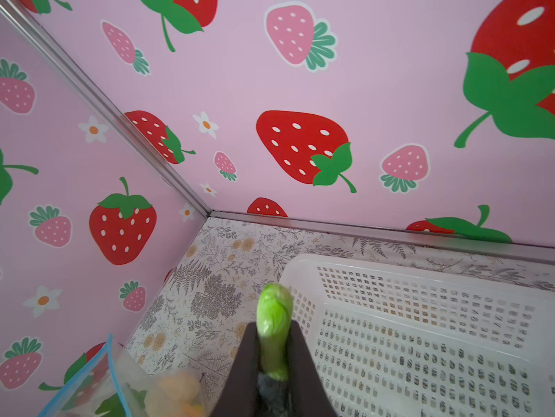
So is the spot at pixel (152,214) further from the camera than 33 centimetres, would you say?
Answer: yes
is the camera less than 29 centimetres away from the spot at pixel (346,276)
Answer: no
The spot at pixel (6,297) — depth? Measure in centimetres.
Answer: about 49.0 centimetres
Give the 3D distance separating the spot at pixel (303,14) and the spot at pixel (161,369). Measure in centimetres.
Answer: about 67.3 centimetres
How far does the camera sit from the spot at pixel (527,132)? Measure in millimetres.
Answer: about 267 millimetres
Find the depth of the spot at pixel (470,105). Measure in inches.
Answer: about 10.7 inches
